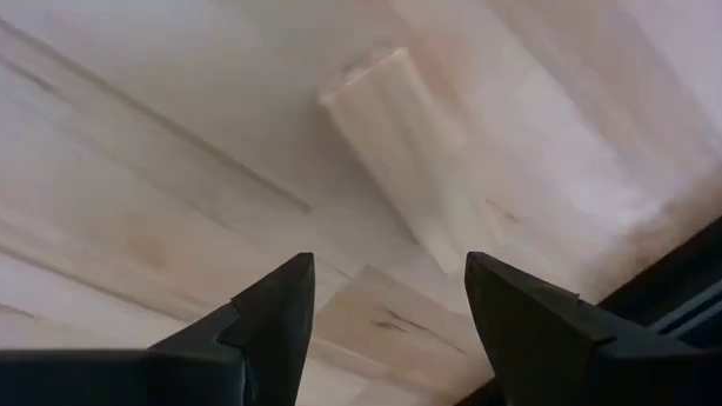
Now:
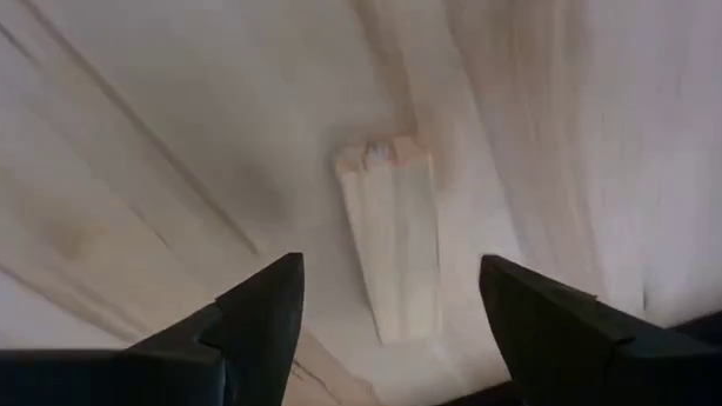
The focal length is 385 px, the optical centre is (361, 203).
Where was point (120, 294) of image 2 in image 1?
[208, 289]
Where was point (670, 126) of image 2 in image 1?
out of view
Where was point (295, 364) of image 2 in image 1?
[390, 315]
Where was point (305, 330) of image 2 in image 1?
[383, 274]
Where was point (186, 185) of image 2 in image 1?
[216, 162]
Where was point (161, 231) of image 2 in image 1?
[215, 215]
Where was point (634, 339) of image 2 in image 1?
on the gripper
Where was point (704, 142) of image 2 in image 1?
out of view
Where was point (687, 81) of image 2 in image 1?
out of view
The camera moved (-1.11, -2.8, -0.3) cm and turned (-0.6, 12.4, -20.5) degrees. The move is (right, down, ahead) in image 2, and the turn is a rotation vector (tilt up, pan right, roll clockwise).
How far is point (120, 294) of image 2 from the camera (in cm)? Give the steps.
Match in image 1: (208, 289)
Lens distortion: small
Without the rotation = (208, 289) rotated by (0.6, -12.4, 20.5) degrees = (79, 213)
Disparity in y = 213 - 294 = -81 px
Pixels from centre = 213 - 203 = 10 px
Depth = (focal length * move down - pixels from centre * move ahead) / disparity = (385 * (-2.8) - 10 * (-0.3)) / (-81) = (-1078 - (-3)) / (-81) = -1075 / (-81) = 13.3 cm
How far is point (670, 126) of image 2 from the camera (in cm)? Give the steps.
Match in image 1: out of view, so can't triangulate
Depth by eye ≈ 11.6 cm
